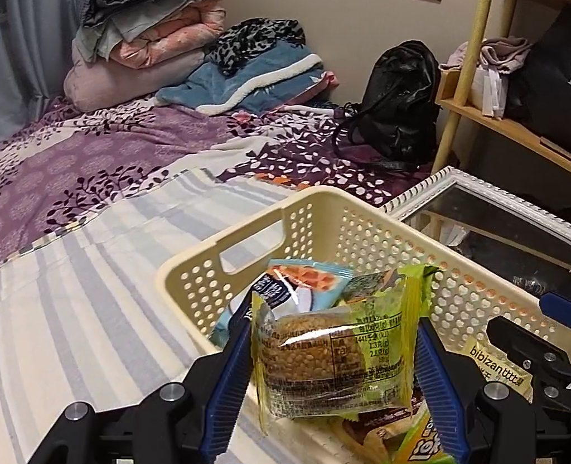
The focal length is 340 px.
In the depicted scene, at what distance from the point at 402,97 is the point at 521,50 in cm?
31.4

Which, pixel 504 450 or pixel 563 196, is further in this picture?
pixel 563 196

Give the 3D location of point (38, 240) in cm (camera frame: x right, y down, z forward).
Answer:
(-50.2, 1.4, 56.2)

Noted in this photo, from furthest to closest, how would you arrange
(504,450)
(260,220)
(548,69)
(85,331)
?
(548,69), (85,331), (260,220), (504,450)

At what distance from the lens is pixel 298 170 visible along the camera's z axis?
772 millimetres

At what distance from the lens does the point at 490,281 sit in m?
0.23

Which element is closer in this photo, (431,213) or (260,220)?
(260,220)

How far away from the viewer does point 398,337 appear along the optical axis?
10.7 centimetres

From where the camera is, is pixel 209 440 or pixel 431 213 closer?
pixel 209 440

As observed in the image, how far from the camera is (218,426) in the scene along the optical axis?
0.232ft

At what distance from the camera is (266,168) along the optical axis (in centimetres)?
77.2

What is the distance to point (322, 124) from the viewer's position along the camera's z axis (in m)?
0.99

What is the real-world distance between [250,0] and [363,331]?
61.25 inches

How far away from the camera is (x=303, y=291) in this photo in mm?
257

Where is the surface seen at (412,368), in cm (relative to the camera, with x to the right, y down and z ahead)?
(4.3, 4.7, 10.6)

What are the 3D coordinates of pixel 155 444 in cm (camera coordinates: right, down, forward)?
(-2.8, 4.3, 5.7)

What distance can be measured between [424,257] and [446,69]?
578 millimetres

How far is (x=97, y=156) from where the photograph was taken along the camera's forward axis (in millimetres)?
832

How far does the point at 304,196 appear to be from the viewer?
318 millimetres

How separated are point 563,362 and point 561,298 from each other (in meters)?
0.08

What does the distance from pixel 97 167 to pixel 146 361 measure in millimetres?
676

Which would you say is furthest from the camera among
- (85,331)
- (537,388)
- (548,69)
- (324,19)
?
(324,19)

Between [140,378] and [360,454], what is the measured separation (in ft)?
0.66
